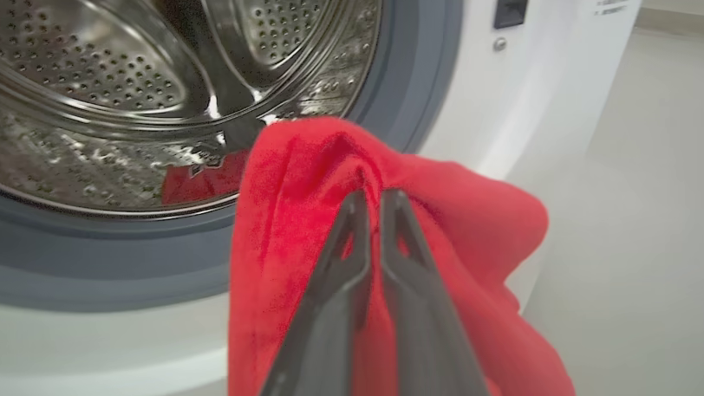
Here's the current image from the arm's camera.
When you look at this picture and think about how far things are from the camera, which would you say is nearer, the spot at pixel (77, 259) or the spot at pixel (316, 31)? the spot at pixel (77, 259)
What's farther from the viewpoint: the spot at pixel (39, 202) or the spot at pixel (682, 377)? the spot at pixel (682, 377)
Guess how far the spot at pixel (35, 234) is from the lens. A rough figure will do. 29 centimetres
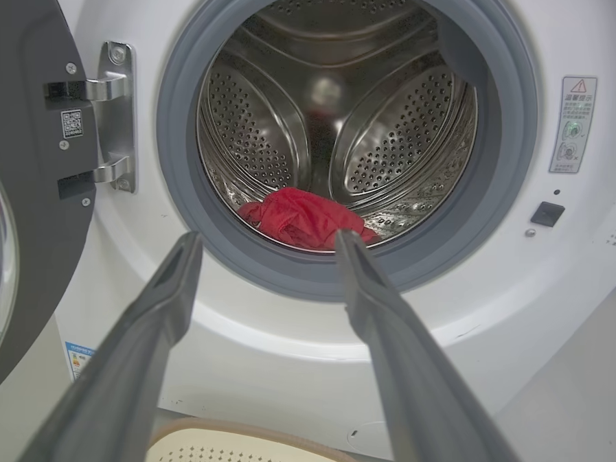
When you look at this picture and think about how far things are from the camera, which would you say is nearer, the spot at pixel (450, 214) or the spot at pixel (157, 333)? the spot at pixel (157, 333)
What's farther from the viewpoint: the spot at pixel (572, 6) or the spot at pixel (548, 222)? the spot at pixel (548, 222)
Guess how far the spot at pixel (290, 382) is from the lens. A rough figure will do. 47 centimetres
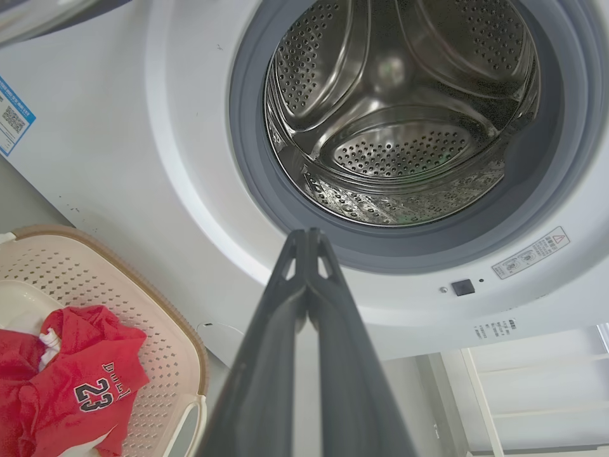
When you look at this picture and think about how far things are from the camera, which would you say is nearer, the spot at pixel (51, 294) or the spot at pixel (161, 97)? the spot at pixel (161, 97)
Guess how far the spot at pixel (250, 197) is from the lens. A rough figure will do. 38 centimetres
